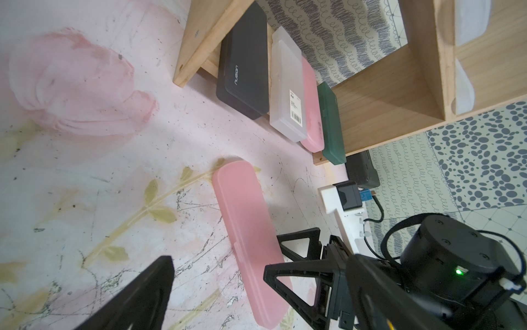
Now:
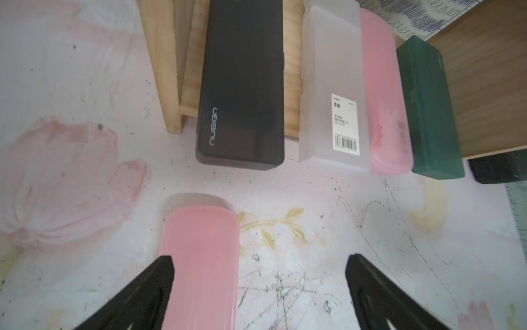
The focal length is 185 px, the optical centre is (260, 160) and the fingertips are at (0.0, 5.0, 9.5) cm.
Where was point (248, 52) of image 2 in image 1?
[252, 47]
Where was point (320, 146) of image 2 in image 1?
[284, 113]
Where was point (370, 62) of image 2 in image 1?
[306, 84]
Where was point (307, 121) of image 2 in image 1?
[276, 99]
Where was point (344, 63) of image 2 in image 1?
[295, 77]
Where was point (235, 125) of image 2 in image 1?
[247, 80]
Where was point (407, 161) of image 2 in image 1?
[322, 143]
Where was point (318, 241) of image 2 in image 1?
[269, 193]
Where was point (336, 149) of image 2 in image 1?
[292, 118]
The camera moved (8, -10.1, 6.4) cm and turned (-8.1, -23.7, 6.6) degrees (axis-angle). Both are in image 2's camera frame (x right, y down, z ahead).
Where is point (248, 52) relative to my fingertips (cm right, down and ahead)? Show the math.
In image 1: (252, 47)
Lens distortion: small
Corrected for the turn = (252, 47) rotated by (8.1, 23.7, -6.6) degrees = (318, -4)
Disparity in x = 318 - 248 = 70 px
Pixels from centre = 318 - 260 = 58 px
Depth = (focal length × move right - pixels from centre × move ahead) / disparity = (185 × 8 - 58 × 6.4) / 70 = (1480 - 371.2) / 70 = 1108.8 / 70 = 15.8 cm
Right of the camera ≈ -1.0 cm
Down from the camera ≈ -8.6 cm
From the fingertips = (right, down, depth) - fingertips = (-1.0, -8.6, 15.8) - (0.0, 5.0, 9.5) = (-1.0, -13.6, 6.3) cm
Between the fingers? no
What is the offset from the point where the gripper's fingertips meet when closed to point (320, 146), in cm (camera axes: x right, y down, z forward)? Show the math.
In image 1: (284, 113)
Lens distortion: small
Corrected for the turn = (284, 113) rotated by (8.1, 23.7, -6.6) degrees = (366, 66)
Disparity in y = 66 - 146 = -80 px
Pixels from centre = 66 - 160 = -94 px
Depth = (focal length × move down - pixels from centre × move ahead) / disparity = (185 × (-10.1) - (-94) × 6.4) / (-80) = (-1868.5 - (-601.6)) / (-80) = -1266.9 / (-80) = 15.8 cm
Right of the camera = (x - centre x) × depth / focal length = (320 - 260) × 15.8 / 185 = 5.1 cm
Down from the camera = (y - centre y) × depth / focal length = (146 - 160) × 15.8 / 185 = -1.2 cm
From the fingertips = (right, down, depth) - fingertips = (5.1, -1.2, 15.8) - (0.0, 5.0, 9.5) = (5.1, -6.2, 6.3) cm
Between the fingers? no
